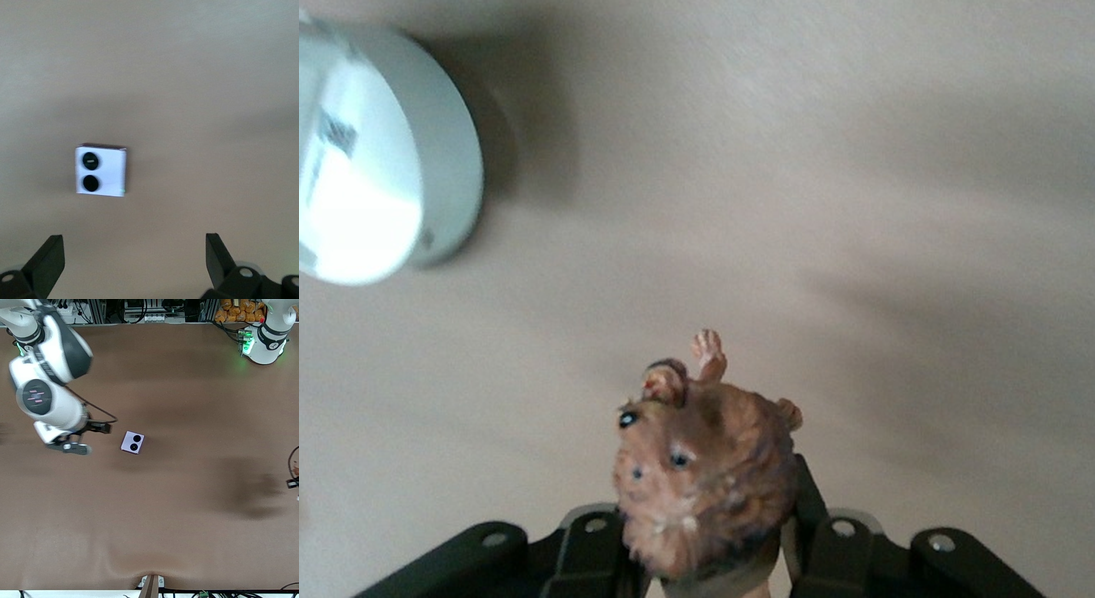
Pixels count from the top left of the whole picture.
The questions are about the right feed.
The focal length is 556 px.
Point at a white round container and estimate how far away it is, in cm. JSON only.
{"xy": [379, 155], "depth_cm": 23.5}
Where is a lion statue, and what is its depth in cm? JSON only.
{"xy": [707, 475], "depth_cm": 10.1}
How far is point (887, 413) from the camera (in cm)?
25.4
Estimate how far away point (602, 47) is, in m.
0.233
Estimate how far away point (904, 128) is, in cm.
21.5
